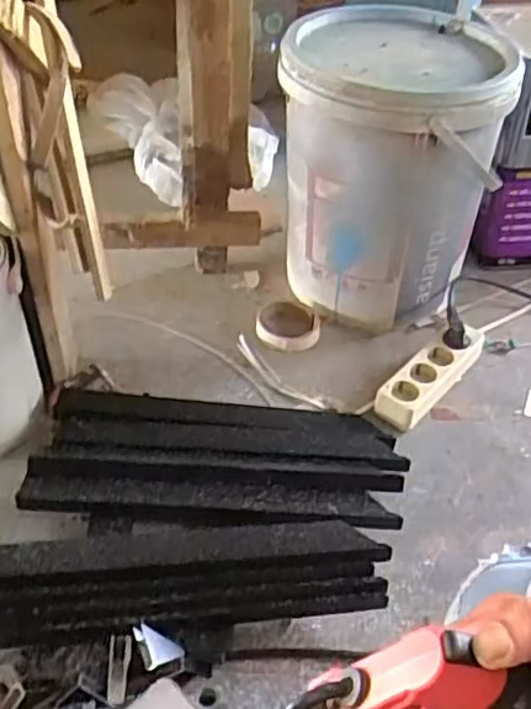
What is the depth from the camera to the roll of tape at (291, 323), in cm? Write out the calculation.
Edge pixels: (255, 326), (320, 326)
Physical size across the view ≈ 9.7 cm
Apparent size = 320 − 255 = 65 px
Focal length ≈ 750 px
Depth = focal length × physical size / apparent size = 750 × 9.7 / 65 = 111.9 cm
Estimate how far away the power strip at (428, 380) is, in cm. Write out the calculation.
Edge pixels: (384, 422), (476, 330)
Physical size across the view ≈ 17.8 cm
Apparent size = √((476 − 384)² + (422 − 330)²) = 130 px
Depth = focal length × physical size / apparent size = 750 × 17.8 / 130 = 102.7 cm
